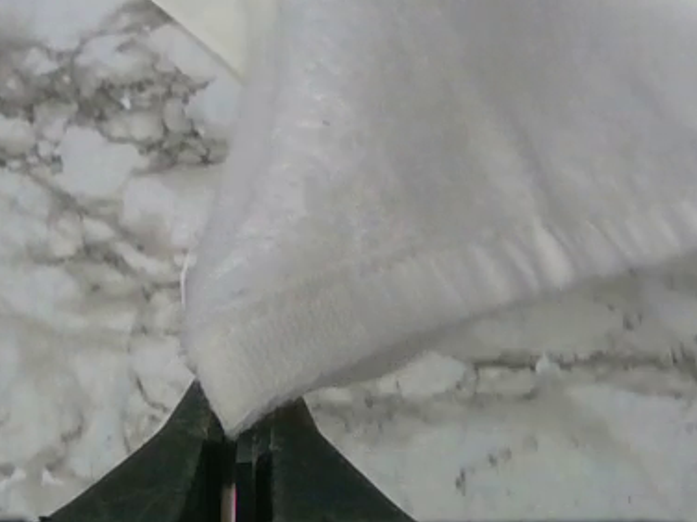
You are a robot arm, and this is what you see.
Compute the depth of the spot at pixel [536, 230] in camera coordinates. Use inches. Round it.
9in from the camera.
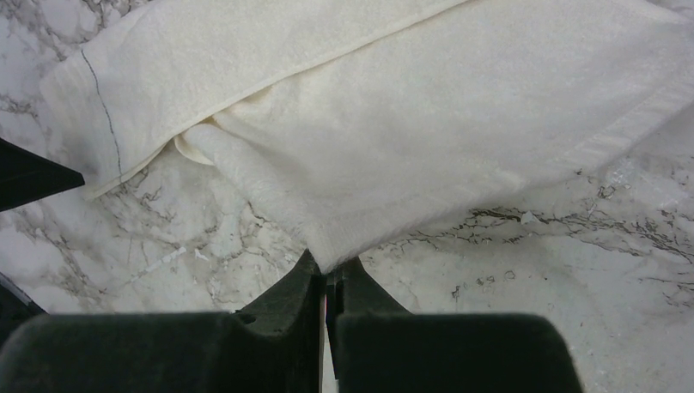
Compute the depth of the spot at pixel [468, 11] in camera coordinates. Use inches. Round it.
9in from the camera.
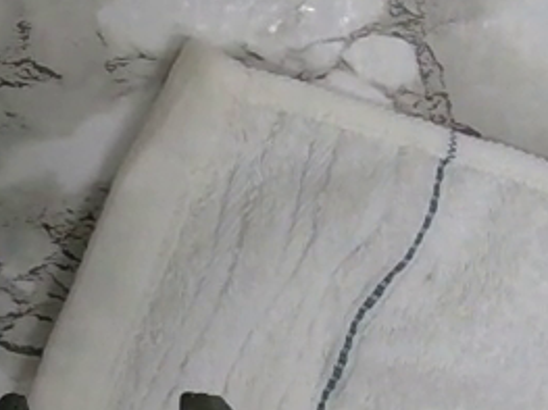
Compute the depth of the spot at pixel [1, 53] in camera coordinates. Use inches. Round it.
6in from the camera.
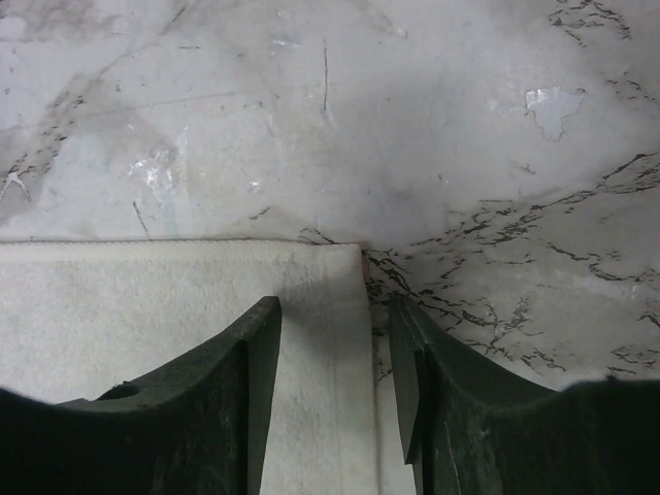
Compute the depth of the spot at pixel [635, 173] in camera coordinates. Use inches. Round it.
5in from the camera.
